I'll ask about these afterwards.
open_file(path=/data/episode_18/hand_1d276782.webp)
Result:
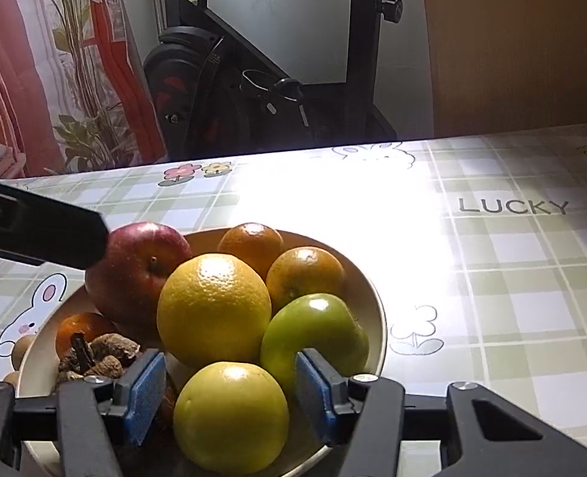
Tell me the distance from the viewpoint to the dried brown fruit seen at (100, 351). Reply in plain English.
The depth of the dried brown fruit seen at (100, 351) is 6.8in.

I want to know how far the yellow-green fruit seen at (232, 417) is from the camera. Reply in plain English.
In camera coordinates, the yellow-green fruit seen at (232, 417) has a depth of 5.6in.

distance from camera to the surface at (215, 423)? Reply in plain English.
The z-distance from the camera to the surface at (215, 423) is 5.6in.

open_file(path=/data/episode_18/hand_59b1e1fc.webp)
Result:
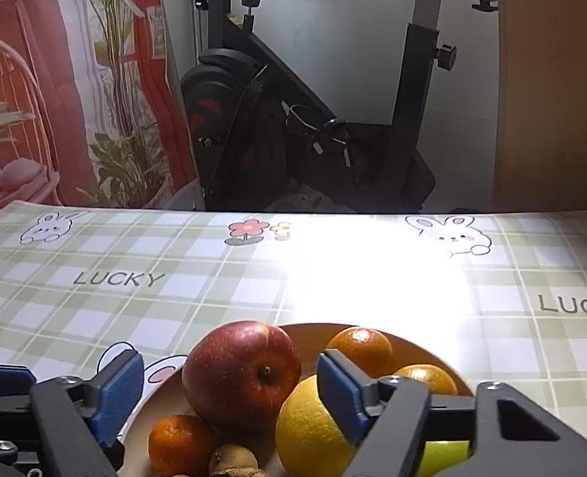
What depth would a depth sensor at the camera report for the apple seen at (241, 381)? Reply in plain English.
Along the camera's viewing axis, the apple seen at (241, 381) is 8.7in out.

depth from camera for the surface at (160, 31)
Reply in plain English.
From the viewpoint of this photo, the surface at (160, 31) is 43.0in away.

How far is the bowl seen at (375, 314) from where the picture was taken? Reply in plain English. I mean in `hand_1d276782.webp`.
The depth at the bowl seen at (375, 314) is 8.6in.

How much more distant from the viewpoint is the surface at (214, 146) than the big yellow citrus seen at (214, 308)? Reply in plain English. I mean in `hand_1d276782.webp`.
The front-to-back separation from the big yellow citrus seen at (214, 308) back to the surface at (214, 146) is 44.5in.

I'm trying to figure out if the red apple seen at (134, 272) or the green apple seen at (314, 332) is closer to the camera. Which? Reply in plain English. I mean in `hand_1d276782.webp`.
From the camera's viewpoint, the closer of the red apple seen at (134, 272) and the green apple seen at (314, 332) is the green apple.

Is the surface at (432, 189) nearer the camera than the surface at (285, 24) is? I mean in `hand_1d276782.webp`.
Yes

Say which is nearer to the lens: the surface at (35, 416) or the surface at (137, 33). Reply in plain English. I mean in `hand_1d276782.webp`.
Measured from the camera, the closer of the surface at (35, 416) and the surface at (137, 33) is the surface at (35, 416).

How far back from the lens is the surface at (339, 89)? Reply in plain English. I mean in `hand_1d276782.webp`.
The range from the camera to the surface at (339, 89) is 40.1in.

